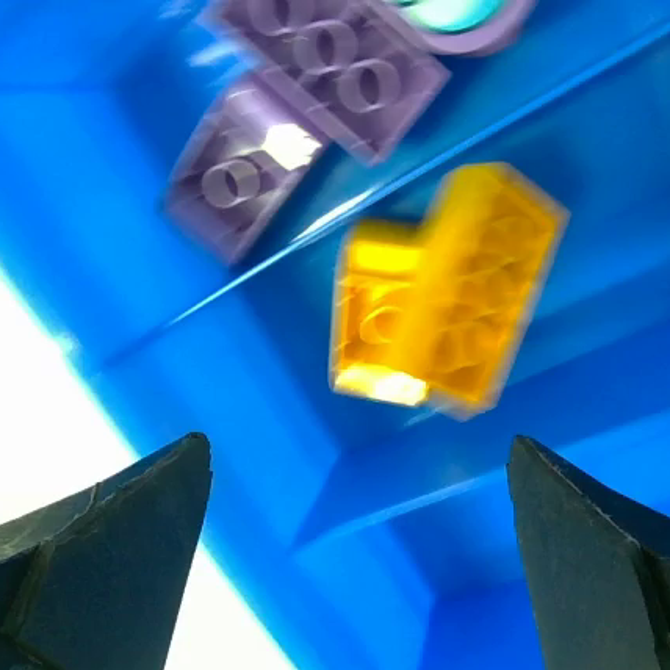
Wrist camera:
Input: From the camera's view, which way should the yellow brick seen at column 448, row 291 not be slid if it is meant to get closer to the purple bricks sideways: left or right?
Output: Right.
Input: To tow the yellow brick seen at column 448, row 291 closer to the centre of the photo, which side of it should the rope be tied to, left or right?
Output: Left.
